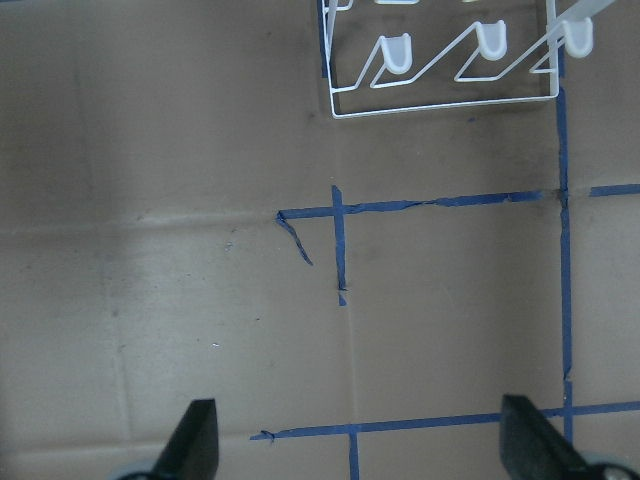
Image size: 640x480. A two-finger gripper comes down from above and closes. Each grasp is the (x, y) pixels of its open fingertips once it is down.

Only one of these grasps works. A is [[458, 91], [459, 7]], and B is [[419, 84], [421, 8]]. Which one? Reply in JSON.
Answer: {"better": "A", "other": "misses"}

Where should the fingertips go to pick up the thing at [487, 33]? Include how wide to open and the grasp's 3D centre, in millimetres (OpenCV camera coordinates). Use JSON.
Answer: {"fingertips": [[448, 26], [494, 80]], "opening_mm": 53, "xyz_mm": [110, -138, 344]}

